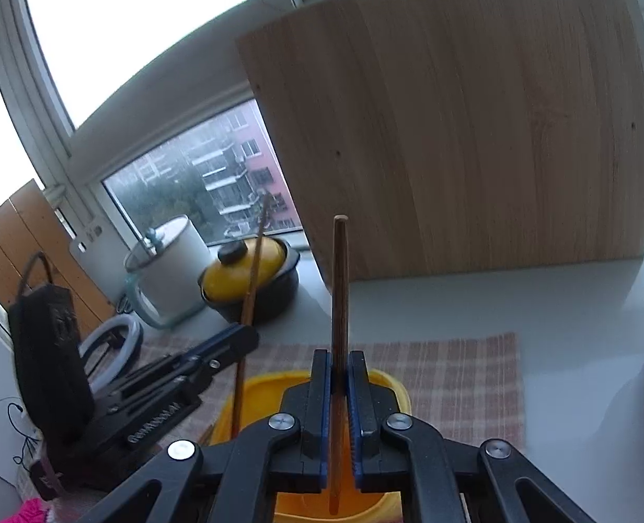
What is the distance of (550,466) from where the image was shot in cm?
20.1

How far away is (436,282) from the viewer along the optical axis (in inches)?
17.93

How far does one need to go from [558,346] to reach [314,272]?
414 millimetres

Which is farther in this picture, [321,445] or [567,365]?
[567,365]

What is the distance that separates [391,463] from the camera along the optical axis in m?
0.068

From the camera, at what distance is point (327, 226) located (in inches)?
19.00

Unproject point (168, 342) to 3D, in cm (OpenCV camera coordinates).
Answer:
(-30.5, 15.7, 56.8)

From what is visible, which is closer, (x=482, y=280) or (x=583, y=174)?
(x=583, y=174)

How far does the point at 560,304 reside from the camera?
336mm

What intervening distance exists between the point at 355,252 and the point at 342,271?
382mm

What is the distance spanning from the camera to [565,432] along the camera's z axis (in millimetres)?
218

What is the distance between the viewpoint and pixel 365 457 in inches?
2.76

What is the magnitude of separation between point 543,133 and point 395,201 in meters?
0.224

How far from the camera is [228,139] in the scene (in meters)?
0.582

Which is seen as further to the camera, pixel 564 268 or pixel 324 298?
pixel 324 298

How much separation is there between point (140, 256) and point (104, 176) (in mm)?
332

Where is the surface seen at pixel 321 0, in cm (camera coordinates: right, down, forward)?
(-0.4, -32.2, 29.9)
